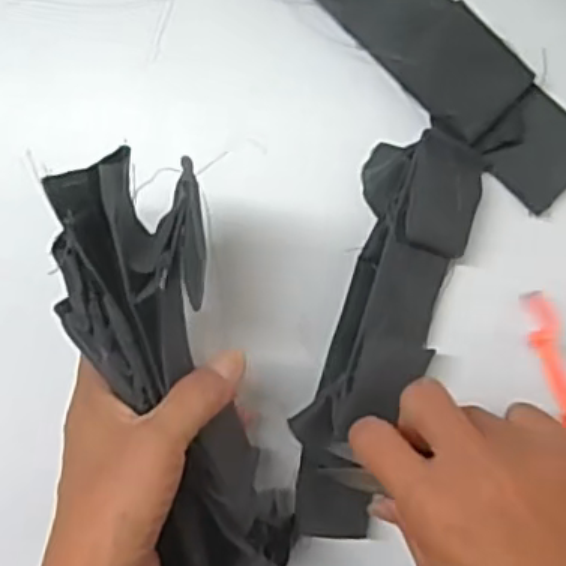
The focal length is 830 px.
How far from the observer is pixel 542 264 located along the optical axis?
413 millimetres

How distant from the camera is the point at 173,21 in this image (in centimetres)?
43.2

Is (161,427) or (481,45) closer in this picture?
(161,427)

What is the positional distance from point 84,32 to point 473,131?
0.209 meters

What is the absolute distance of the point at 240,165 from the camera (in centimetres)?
43.1

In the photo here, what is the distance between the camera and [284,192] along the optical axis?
429 mm

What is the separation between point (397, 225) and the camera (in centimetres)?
38.1

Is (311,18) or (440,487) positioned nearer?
(440,487)

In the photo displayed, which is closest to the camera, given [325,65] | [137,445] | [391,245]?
[137,445]

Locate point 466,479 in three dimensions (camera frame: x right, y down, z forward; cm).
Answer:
(6.2, 6.6, 28.2)

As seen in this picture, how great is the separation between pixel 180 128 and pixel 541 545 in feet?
0.887

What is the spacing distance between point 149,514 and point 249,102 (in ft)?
0.714

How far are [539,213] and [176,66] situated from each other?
0.199m

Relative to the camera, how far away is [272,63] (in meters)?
0.426

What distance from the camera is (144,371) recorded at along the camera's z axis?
1.100 ft

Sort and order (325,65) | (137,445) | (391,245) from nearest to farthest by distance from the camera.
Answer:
(137,445), (391,245), (325,65)

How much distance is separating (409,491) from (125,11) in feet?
0.948

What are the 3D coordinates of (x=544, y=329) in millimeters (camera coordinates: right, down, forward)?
(123, 22, 393)

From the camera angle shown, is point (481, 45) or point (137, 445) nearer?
point (137, 445)

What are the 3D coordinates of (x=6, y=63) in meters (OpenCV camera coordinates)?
(-0.147, -0.117, 0.443)

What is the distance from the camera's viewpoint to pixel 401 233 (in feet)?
1.248

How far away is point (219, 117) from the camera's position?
17.07 inches
